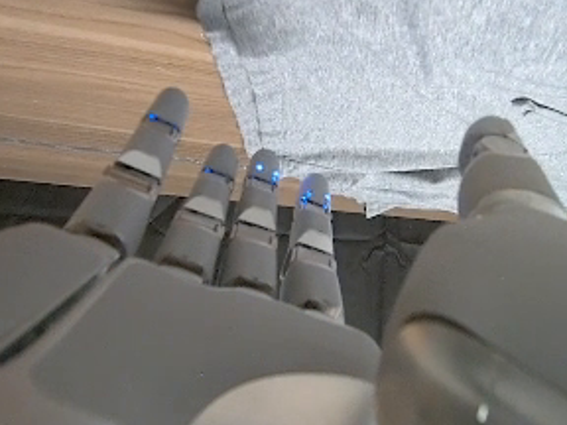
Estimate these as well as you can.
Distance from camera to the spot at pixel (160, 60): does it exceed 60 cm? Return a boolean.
False
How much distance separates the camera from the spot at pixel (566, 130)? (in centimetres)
Around 33.1 cm.
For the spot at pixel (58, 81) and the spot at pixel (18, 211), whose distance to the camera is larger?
The spot at pixel (18, 211), by depth.
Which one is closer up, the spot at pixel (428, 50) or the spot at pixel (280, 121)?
The nearer one is the spot at pixel (428, 50).
